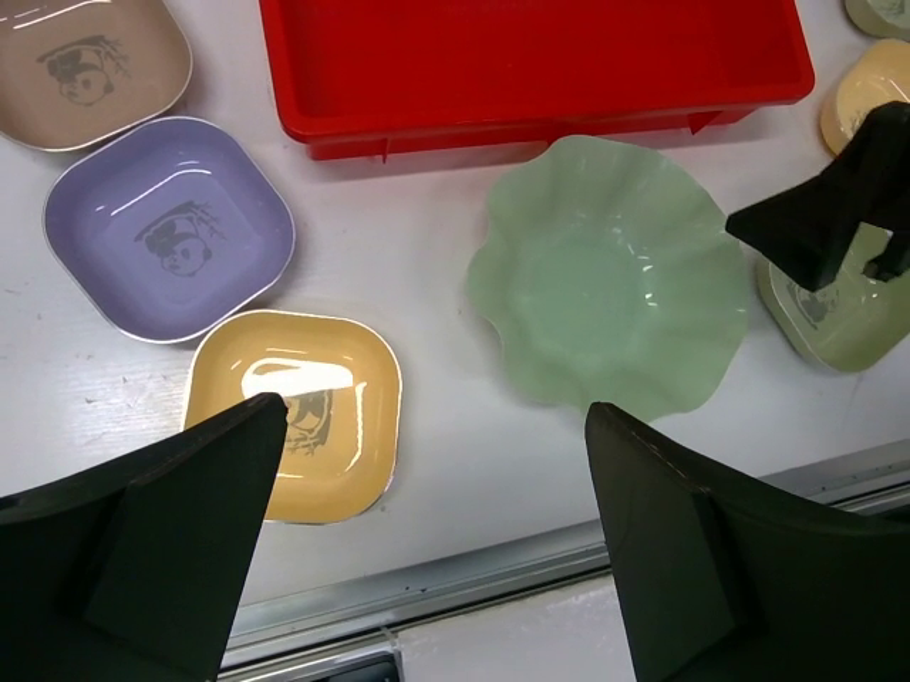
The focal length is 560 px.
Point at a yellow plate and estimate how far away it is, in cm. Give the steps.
Position in the image: (333, 368)
Edges: (282, 521), (302, 314)
Apparent size = √((302 − 282)² + (521 − 314)²) = 208 px
Physical size ≈ 14.3 cm
Distance = focal length × physical size ÷ apparent size = 560 × 14.3 ÷ 208 = 38.5 cm
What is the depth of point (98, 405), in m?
0.39
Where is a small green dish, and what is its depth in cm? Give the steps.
Position in the image: (607, 277)
Edges: (585, 409), (638, 147)
Apparent size = √((638 − 585)² + (409 − 147)²) = 267 px
Physical size ≈ 21.0 cm
Distance = focal length × physical size ÷ apparent size = 560 × 21.0 ÷ 267 = 44.0 cm
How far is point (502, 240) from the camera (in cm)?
42.0
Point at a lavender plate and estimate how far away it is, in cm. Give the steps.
Position in the image: (165, 223)
Edges: (83, 289), (256, 166)
Apparent size = √((256 − 83)² + (289 − 166)²) = 212 px
Physical size ≈ 14.3 cm
Distance = focal length × physical size ÷ apparent size = 560 × 14.3 ÷ 212 = 37.8 cm
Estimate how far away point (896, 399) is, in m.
0.53
